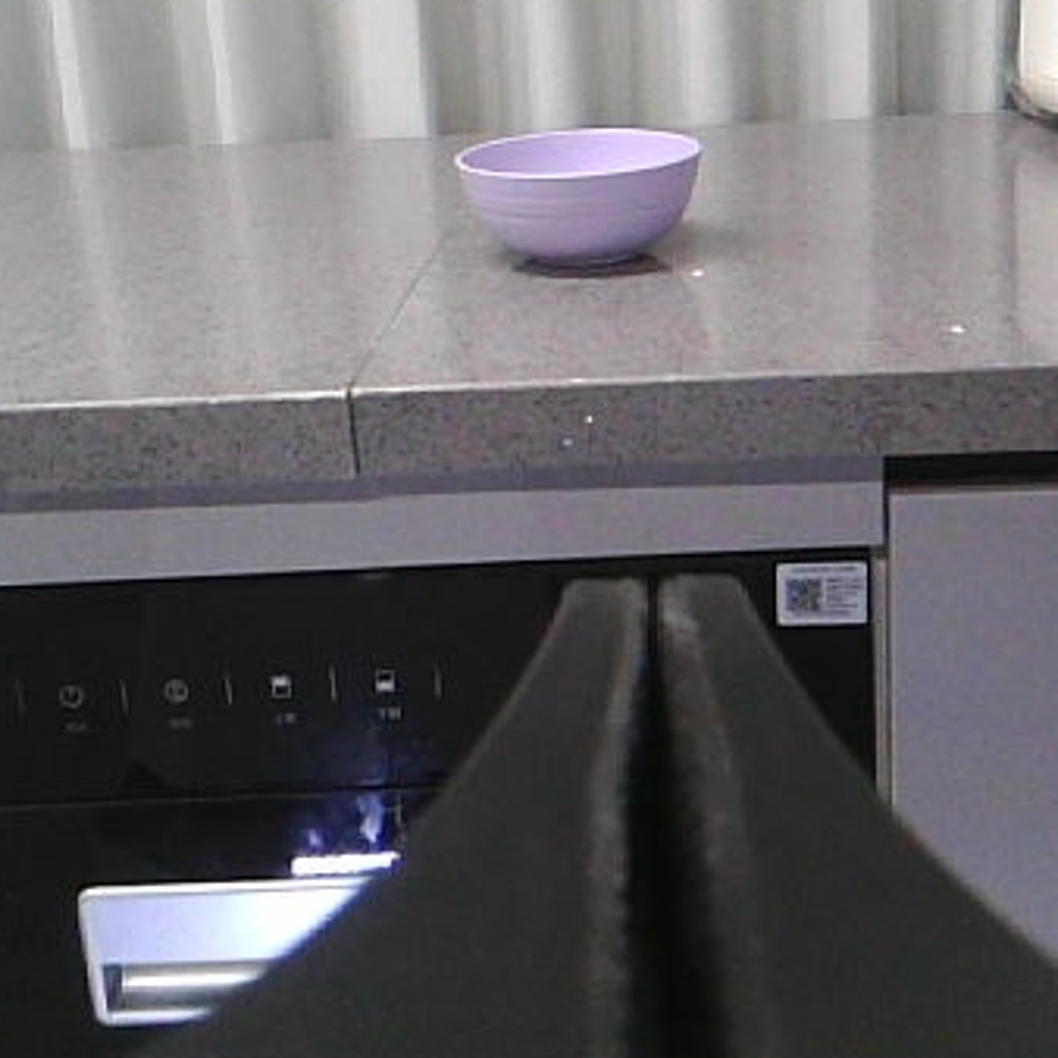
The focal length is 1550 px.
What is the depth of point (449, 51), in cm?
125.6
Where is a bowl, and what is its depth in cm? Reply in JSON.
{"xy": [571, 195], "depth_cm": 77.2}
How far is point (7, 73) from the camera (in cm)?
128.6
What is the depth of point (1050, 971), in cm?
7.0
